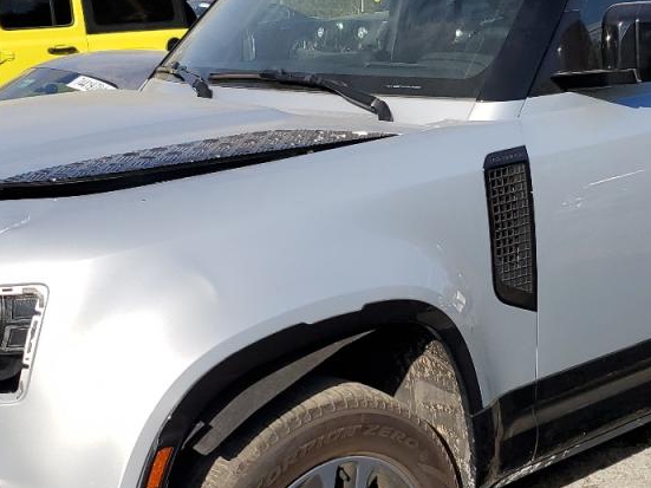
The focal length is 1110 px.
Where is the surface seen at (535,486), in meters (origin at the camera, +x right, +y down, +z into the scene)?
(0.75, 0.87, 3.93)

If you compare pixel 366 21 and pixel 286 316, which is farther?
pixel 366 21

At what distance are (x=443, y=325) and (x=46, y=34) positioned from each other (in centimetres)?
783

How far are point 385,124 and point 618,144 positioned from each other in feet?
2.11

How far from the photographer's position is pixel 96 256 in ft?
7.09

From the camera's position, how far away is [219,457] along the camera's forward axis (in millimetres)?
2324

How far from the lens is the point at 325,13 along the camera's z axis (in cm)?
363

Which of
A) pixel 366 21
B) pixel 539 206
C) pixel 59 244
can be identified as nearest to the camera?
pixel 59 244

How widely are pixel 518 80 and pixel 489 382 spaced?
2.59 ft

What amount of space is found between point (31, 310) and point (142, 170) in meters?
0.44

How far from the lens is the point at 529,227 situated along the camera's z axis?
280 cm

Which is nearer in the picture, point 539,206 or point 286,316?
point 286,316

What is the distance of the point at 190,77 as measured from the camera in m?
3.68

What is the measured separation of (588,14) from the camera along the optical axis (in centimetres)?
305

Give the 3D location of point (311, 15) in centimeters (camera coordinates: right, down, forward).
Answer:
(-4, -75, 365)

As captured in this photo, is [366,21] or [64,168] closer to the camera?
[64,168]

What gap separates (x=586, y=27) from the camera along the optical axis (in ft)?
9.93

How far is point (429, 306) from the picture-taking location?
2568 millimetres

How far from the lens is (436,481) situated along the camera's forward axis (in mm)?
2656

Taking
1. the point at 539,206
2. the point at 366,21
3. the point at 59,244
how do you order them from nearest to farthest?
the point at 59,244
the point at 539,206
the point at 366,21

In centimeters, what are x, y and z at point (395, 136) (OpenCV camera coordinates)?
(17, -27, 274)

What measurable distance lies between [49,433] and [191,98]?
152cm

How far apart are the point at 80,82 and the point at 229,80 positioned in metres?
3.70
